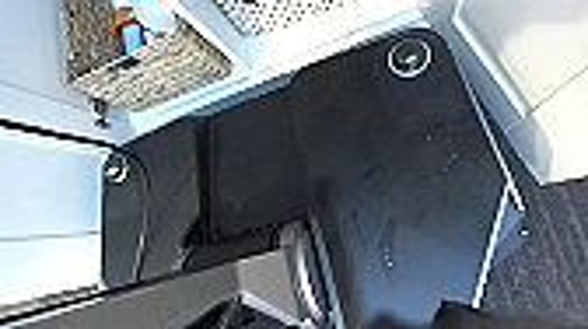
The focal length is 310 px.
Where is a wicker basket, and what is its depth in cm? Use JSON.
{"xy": [180, 64], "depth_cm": 65.4}
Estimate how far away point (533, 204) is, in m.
0.575
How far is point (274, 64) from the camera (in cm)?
71.4
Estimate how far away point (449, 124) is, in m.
0.380
